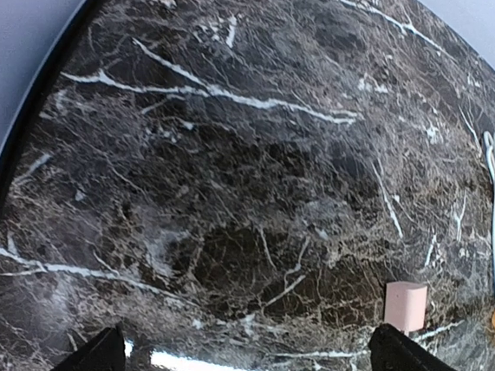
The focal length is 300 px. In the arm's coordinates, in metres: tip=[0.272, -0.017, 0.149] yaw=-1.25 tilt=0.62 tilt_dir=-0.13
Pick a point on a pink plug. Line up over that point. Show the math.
Pink plug: at (406, 297)
Going straight down, the gripper lands at: (197, 281)
Offset right in the image ≈ 0.183 m
Offset up in the image ≈ -0.030 m
Image right, in the arm's axes = (cos(yaw), sin(yaw)) = (cos(-1.25), sin(-1.25)) = (0.315, -0.949)
Image up, in the arm's axes = (-sin(yaw), cos(yaw)) = (0.949, 0.315)
Move = offset right * image right + offset up * image up = 0.183 * (0.315, -0.949) + (-0.030) * (0.949, 0.315) = (0.029, -0.183) m
Target = tip + move = (0.272, -0.017) + (0.029, -0.183) = (0.301, -0.200) m
Length of the move = sqrt(0.029^2 + (-0.183)^2) = 0.185 m
Lined up to begin with (within 0.02 m)? 0.185 >= 0.02, so no
